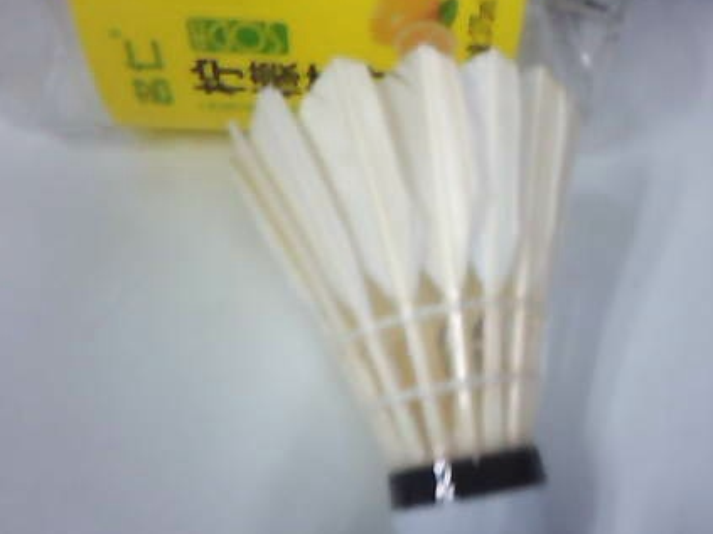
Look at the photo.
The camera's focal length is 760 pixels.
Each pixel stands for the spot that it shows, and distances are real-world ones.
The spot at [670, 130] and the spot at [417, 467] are 4.8 inches apart.
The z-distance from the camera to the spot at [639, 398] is 6.0 inches.
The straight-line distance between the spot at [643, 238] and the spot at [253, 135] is 3.8 inches.
